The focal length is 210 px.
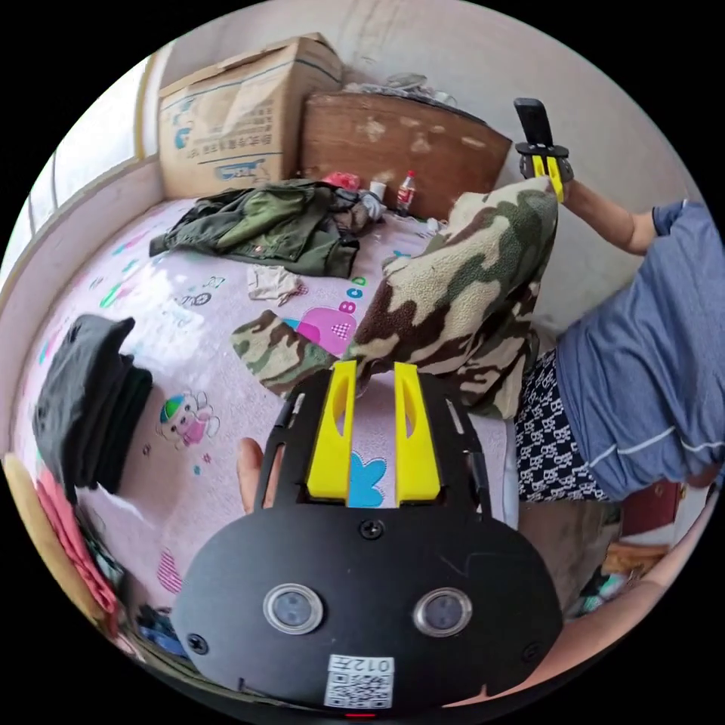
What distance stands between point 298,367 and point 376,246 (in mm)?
580

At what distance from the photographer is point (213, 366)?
375mm

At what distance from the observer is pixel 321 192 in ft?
1.918

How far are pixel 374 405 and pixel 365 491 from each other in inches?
5.98

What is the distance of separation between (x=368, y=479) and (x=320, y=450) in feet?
0.969

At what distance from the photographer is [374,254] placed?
68.1 centimetres

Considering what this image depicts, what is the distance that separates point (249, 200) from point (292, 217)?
0.186m

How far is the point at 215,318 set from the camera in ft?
1.428

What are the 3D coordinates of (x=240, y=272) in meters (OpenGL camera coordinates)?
(-0.362, 0.283, -0.530)

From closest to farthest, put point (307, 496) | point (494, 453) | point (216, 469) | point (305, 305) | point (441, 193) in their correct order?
point (307, 496) → point (216, 469) → point (494, 453) → point (305, 305) → point (441, 193)

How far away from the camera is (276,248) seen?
0.540 meters

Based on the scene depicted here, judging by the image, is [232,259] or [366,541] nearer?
[366,541]

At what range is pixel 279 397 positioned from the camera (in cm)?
37.3

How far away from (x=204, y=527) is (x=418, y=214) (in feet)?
4.775

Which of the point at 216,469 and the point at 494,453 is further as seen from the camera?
the point at 494,453

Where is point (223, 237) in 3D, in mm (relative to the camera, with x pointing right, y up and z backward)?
(-446, 419, -518)

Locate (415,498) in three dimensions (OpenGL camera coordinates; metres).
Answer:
(0.017, -0.042, -0.061)

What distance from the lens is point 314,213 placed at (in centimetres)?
57.7

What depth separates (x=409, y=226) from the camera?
896 mm

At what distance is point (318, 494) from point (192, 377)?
446 mm

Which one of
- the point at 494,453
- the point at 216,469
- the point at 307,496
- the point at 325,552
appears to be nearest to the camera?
the point at 325,552

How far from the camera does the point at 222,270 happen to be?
52.4 cm
